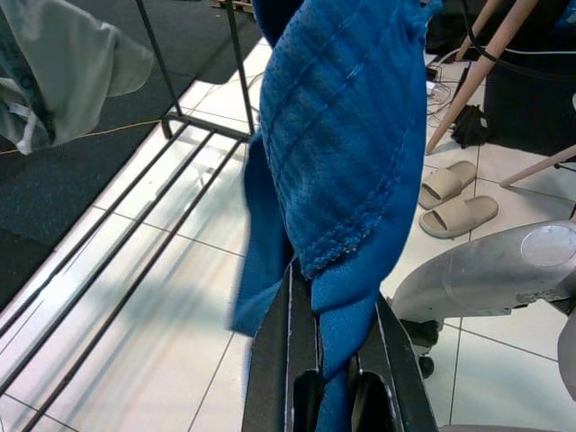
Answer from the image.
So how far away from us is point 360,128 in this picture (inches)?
2.7 inches.
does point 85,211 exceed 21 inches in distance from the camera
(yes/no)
Yes.
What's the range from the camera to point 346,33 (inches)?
2.6 inches.
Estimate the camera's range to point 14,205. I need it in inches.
46.0 inches.
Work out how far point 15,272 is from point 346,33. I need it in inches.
48.5 inches.
